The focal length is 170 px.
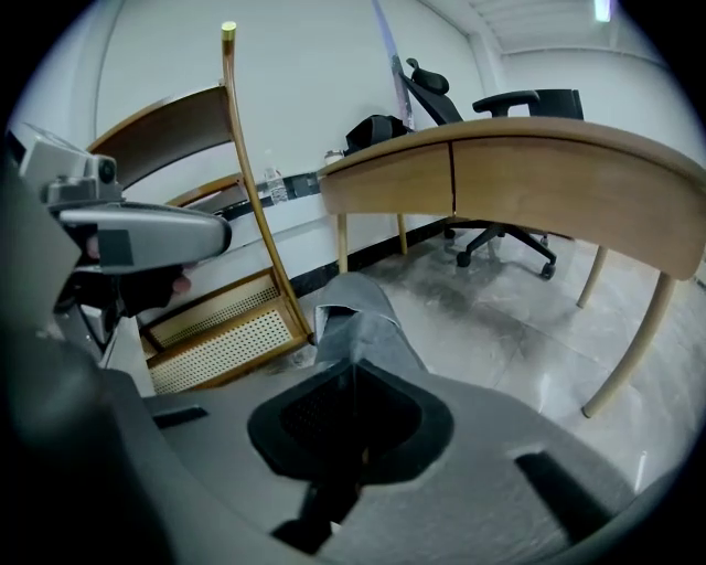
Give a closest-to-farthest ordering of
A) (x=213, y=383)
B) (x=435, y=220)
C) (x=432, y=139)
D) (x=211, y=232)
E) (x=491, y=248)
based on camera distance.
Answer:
1. (x=211, y=232)
2. (x=432, y=139)
3. (x=213, y=383)
4. (x=491, y=248)
5. (x=435, y=220)

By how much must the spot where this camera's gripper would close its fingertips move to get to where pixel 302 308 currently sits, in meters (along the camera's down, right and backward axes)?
(0.073, -0.202, -0.544)

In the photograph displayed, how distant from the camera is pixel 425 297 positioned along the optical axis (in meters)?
0.566

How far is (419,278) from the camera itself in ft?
2.214

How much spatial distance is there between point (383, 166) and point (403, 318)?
16.45 inches

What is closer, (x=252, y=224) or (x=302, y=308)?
(x=252, y=224)

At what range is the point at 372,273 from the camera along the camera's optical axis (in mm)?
790

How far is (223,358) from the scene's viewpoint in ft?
1.071

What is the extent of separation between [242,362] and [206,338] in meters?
0.110

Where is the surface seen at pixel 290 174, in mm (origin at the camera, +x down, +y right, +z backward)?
(-490, -305, -693)

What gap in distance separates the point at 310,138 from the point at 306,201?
41.8 cm

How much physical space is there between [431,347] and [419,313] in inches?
5.07

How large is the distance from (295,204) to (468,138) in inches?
21.88

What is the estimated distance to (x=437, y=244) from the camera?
3.109 ft

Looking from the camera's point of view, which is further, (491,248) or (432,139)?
(491,248)

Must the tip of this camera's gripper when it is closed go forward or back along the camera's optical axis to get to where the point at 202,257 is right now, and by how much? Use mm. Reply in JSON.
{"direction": "back", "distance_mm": 33}

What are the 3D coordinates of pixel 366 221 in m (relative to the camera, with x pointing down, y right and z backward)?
(-0.268, 0.058, -0.770)

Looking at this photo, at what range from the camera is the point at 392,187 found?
0.997 ft

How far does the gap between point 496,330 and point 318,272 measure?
683 millimetres

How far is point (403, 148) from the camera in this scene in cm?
23.5

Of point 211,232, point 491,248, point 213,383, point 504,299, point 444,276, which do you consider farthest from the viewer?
point 491,248

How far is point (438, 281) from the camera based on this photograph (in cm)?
62.8

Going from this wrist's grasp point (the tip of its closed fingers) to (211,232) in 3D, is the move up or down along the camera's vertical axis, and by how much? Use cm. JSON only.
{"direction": "up", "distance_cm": 7.8}

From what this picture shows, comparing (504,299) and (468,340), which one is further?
(504,299)

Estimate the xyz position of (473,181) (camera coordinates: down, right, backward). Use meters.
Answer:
(-0.138, 0.172, -0.190)

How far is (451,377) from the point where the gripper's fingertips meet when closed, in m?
0.348

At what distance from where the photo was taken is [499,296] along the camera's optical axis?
479 mm
